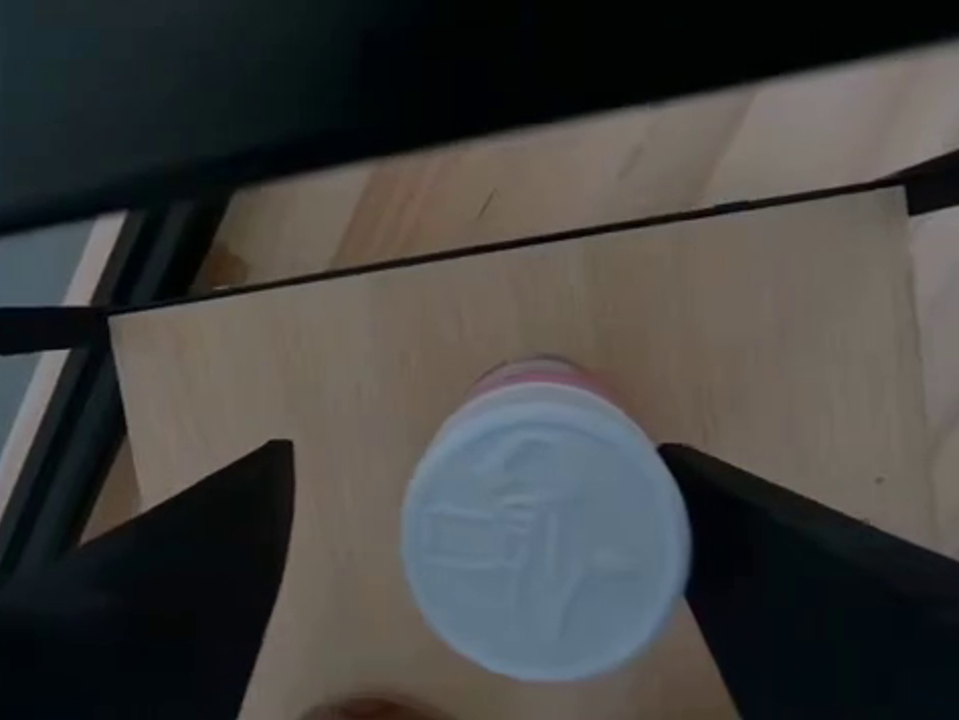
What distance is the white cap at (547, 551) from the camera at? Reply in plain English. Relative to the camera, the white cap at (547, 551) sits at a depth of 9 centimeters.
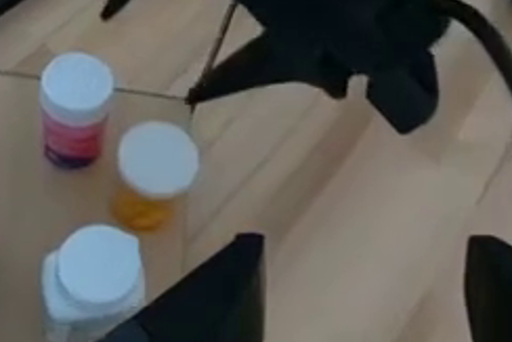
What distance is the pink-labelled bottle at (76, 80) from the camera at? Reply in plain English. Relative to the camera, the pink-labelled bottle at (76, 80) sits at a depth of 38 centimeters.
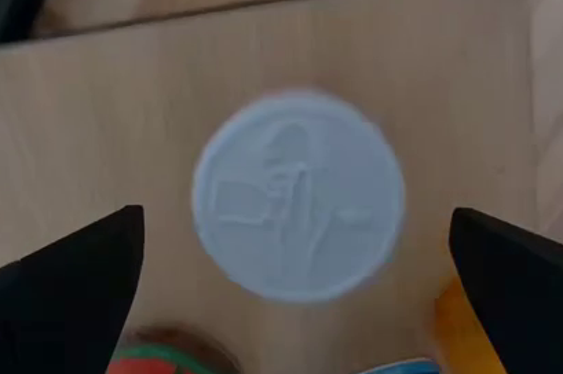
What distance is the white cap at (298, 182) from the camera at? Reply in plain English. Relative to the camera, the white cap at (298, 182) sits at a depth of 8 centimeters.
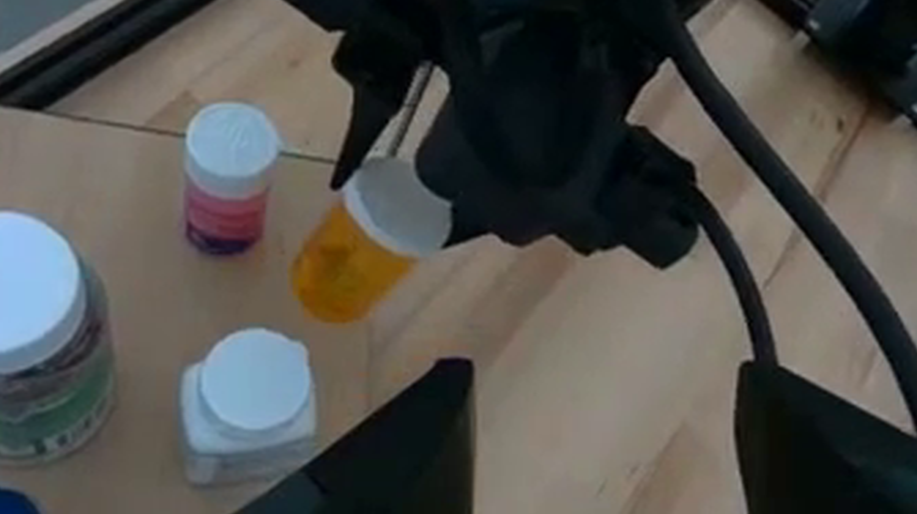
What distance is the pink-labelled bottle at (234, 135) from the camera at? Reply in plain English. Relative to the camera, the pink-labelled bottle at (234, 135) sits at a depth of 38 centimeters.
